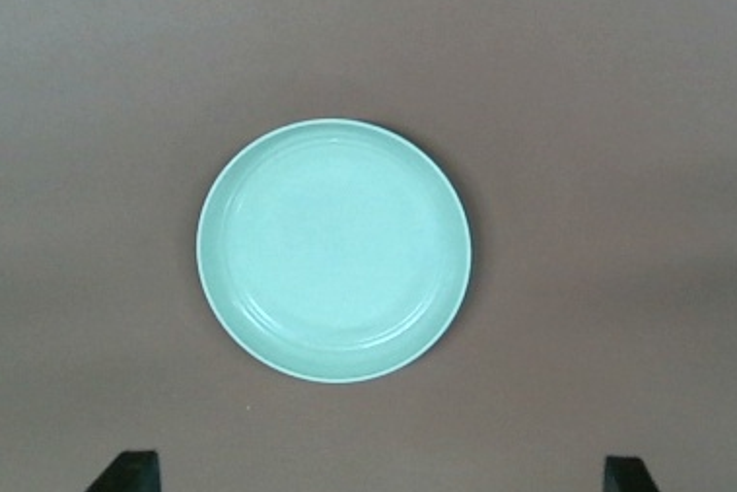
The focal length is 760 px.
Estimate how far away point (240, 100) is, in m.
0.549
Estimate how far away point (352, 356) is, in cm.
57.5
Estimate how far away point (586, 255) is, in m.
0.572
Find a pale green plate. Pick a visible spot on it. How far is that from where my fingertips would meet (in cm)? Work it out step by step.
Where the fingertips would meet: at (389, 473), depth ~ 16.4 cm
Pale green plate: at (335, 249), depth ~ 56.6 cm
Ahead = object depth - fingertip depth = 56.6 - 16.4 = 40.2 cm
Right of the fingertips ~ -6.7 cm
Down from the fingertips ~ -2.2 cm
Distance = sqrt(ahead**2 + right**2 + down**2) = sqrt(40.2**2 + (-6.7)**2 + (-2.2)**2) = 40.8 cm
